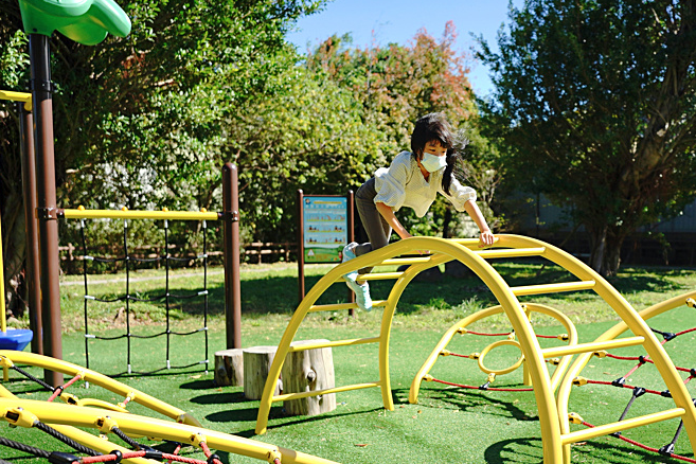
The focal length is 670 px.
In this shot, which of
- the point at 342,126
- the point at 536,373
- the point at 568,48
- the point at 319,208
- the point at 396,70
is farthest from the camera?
the point at 396,70

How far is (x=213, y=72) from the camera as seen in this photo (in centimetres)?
968

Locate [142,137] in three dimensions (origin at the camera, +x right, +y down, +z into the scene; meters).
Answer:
(-2.55, -1.17, 9.14)

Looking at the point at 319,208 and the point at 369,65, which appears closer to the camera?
the point at 319,208

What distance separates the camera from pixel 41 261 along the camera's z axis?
5.47 meters

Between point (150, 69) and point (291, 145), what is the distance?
21.0ft

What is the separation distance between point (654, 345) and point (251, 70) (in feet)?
28.0

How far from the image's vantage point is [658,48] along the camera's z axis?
1259 cm

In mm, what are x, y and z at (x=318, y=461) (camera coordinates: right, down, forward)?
(-116, 925, 2677)

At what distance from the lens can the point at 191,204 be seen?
16593mm

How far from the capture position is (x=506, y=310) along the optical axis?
2498 mm

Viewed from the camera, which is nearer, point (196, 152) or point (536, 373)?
point (536, 373)

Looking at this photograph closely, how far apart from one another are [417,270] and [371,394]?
4.89 ft

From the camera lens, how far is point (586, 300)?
11434 millimetres

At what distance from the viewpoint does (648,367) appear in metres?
6.06

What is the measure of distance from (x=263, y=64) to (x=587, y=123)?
665 cm

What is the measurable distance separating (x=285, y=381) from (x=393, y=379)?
149 centimetres

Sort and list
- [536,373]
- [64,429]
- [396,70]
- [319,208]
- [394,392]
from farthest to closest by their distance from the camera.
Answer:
[396,70] → [319,208] → [394,392] → [64,429] → [536,373]

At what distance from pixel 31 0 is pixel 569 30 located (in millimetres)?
10755

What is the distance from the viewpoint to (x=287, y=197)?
56.9 feet

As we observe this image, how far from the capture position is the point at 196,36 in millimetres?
9172

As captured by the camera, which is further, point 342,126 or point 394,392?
point 342,126

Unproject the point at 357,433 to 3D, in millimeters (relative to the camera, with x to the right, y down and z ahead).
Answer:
(65, 1291, 4225)
